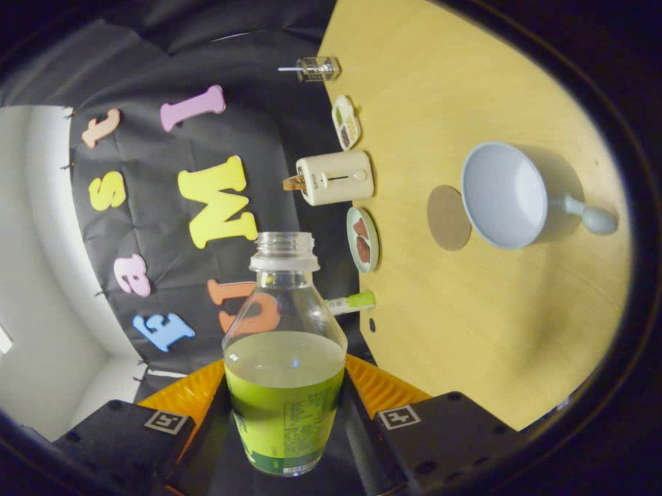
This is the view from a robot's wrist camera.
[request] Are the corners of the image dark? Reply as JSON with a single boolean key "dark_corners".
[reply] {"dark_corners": true}
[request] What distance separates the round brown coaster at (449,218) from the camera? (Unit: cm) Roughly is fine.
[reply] It's about 34 cm away.
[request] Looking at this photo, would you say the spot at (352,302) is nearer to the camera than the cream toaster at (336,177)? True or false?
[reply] False
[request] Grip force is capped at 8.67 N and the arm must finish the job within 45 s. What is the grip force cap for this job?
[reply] The grip force cap is 8.67 N.
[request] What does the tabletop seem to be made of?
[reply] Light-coloured wood
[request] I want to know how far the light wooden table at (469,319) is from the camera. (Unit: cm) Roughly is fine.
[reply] 30 cm from the camera.
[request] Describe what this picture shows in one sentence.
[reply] A wide-angle view, turned on its side, shows a gripper holding a clear bottle with a green label, beside a table with a toaster, a light blue pan and small dishes, and colourful letters on a black backdrop.
